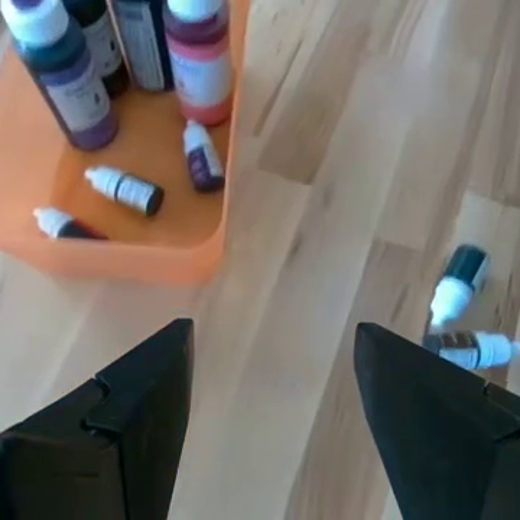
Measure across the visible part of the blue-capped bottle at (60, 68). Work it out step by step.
Actual span ≈ 3.2 cm
Edge pixels: (36, 81), (90, 54)
Apparent span = √((90 − 36)² + (81 − 54)²) = 60 px
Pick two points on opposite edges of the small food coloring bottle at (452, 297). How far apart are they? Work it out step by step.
Actual span ≈ 5.3 cm
Edge pixels: (436, 330), (478, 247)
Apparent span = √((478 − 436)² + (330 − 247)²) = 93 px
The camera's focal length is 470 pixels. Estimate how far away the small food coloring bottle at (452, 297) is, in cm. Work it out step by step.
Distance from the camera = focal length × actual span / apparent span = 470 × 5.3 / 93 = 26.8 cm
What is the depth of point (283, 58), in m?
0.34
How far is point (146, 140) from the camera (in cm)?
31.2
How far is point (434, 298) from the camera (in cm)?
26.8
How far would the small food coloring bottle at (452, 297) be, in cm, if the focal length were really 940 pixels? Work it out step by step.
Distance from the camera = focal length × actual span / apparent span = 940 × 5.3 / 93 = 53.6 cm
